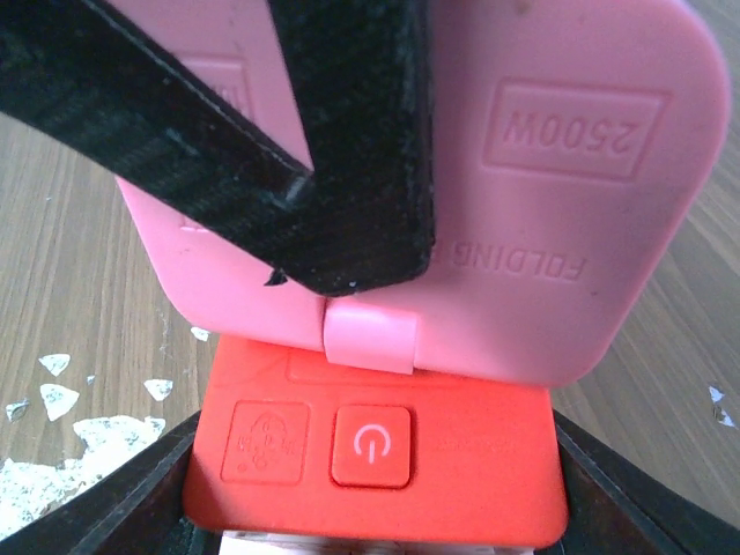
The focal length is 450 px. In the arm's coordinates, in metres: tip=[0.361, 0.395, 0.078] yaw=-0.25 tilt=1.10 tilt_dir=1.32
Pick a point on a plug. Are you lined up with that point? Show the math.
Plug: at (520, 208)
Going straight down, the gripper lands at: (374, 434)
Gap right in the picture ~ 0.016 m
Gap up in the picture ~ 0.004 m
Picture right, in the arm's axes = (cos(yaw), sin(yaw)) = (cos(-0.25), sin(-0.25)) = (0.969, -0.247)
Picture up, in the arm's axes = (-sin(yaw), cos(yaw)) = (0.247, 0.969)
Move = gap right * picture right + gap up * picture up = 0.016 * (0.969, -0.247) + 0.004 * (0.247, 0.969) = (0.016, 0.000) m
Target = tip + move = (0.361, 0.395) + (0.016, 0.000) = (0.377, 0.395) m
Length of the move = sqrt(0.016**2 + 0.000**2) = 0.016 m
Lined up (within 0.02 m)? 0.016 < 0.02, so yes
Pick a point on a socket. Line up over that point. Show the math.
Socket: at (463, 464)
Going straight down, the gripper lands at: (374, 434)
Gap right in the picture ~ 0.014 m
Gap up in the picture ~ -0.013 m
Picture right, in the arm's axes = (cos(yaw), sin(yaw)) = (cos(-0.25), sin(-0.25)) = (0.969, -0.247)
Picture up, in the arm's axes = (-sin(yaw), cos(yaw)) = (0.247, 0.969)
Move = gap right * picture right + gap up * picture up = 0.014 * (0.969, -0.247) + (-0.013) * (0.247, 0.969) = (0.010, -0.016) m
Target = tip + move = (0.361, 0.395) + (0.010, -0.016) = (0.371, 0.379) m
Length of the move = sqrt(0.010**2 + (-0.016)**2) = 0.019 m
Already lined up (within 0.02 m)? 0.019 < 0.02, so yes
